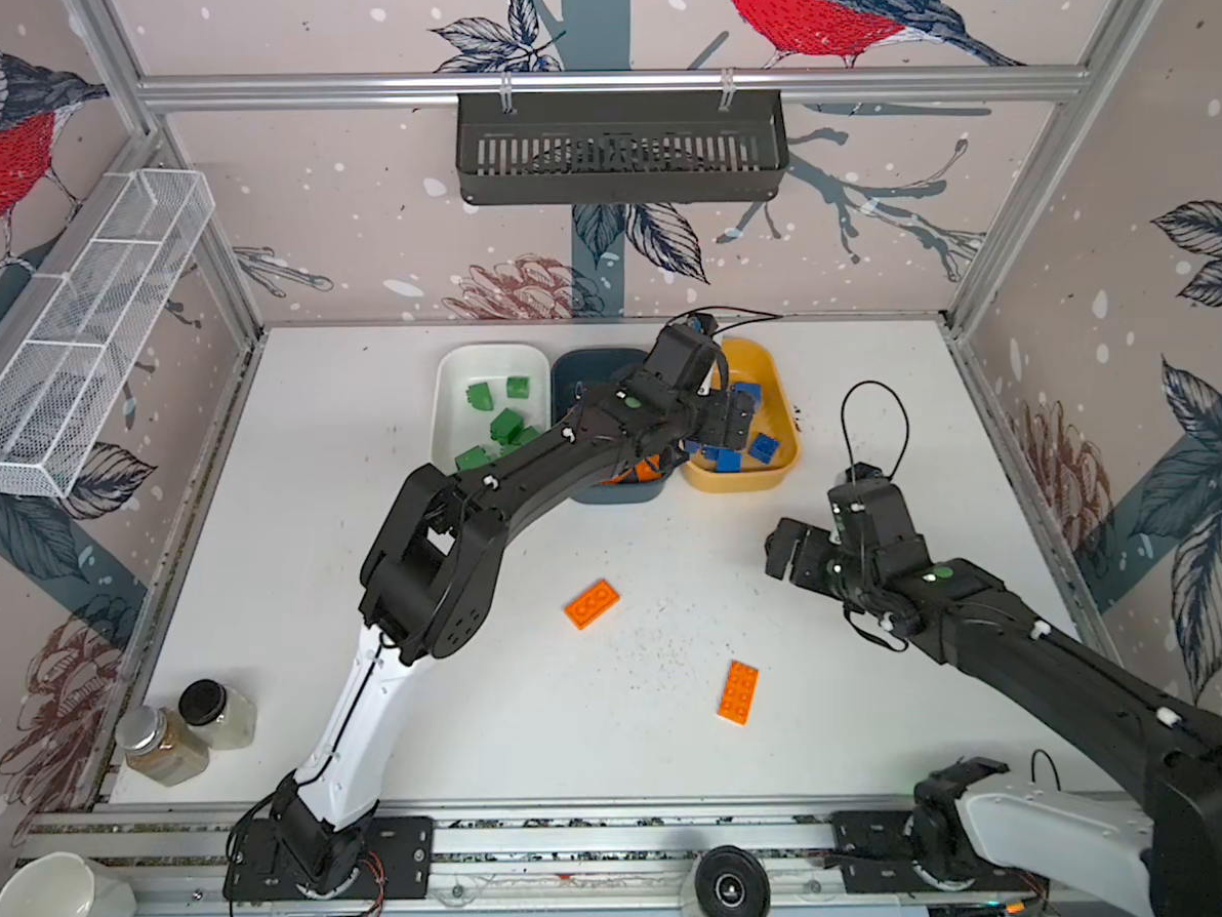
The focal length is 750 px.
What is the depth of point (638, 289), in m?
1.23
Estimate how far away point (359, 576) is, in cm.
59.8
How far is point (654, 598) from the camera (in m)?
0.93
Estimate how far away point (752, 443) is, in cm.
104.2
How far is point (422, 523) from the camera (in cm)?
56.5
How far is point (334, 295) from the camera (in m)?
1.23
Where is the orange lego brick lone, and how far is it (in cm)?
(741, 681), 85.6 cm
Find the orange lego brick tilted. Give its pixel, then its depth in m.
(599, 598), 0.920 m
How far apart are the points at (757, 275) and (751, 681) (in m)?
0.64
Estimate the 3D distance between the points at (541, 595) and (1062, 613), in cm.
64.4
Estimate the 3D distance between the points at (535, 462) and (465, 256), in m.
0.63
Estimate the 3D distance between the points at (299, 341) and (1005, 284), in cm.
113.4
